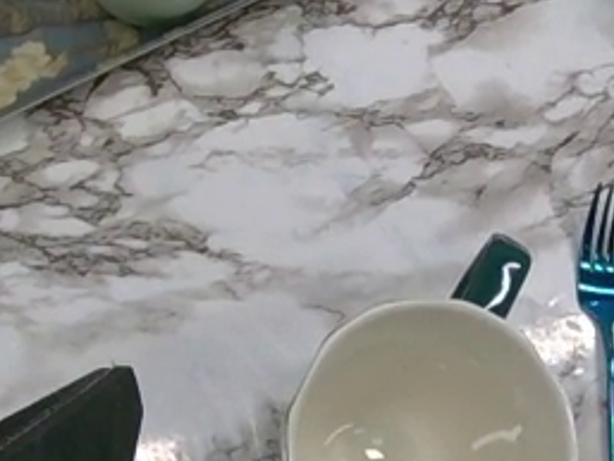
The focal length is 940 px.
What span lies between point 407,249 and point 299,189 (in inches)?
2.03

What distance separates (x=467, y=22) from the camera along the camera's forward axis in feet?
1.433

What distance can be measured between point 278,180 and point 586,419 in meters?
0.163

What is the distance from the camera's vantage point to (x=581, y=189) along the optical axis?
0.414 m

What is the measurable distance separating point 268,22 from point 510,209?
0.442 ft

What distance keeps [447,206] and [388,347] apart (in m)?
0.127

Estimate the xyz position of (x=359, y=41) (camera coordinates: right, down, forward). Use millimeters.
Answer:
(24, -85, 426)

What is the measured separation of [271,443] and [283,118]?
138mm

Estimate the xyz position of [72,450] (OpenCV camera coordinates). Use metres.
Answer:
(-0.031, 0.029, 0.128)

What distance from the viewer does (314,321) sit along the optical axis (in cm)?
38.0

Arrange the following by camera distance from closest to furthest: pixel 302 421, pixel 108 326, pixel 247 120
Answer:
pixel 302 421
pixel 108 326
pixel 247 120

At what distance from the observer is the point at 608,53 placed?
0.440 meters

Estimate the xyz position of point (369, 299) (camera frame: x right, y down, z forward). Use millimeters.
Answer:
(26, 29, 385)

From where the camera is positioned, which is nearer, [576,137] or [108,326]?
[108,326]

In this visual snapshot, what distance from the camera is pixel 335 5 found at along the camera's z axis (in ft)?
1.413

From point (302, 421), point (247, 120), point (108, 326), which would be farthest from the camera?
point (247, 120)

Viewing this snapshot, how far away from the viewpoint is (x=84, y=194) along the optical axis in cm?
38.7

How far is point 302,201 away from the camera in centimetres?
39.6

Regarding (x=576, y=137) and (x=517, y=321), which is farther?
(x=576, y=137)

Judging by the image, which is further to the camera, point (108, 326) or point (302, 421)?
point (108, 326)

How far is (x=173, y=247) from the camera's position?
384mm

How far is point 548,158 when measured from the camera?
0.417 m

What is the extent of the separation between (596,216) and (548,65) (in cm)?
7.8
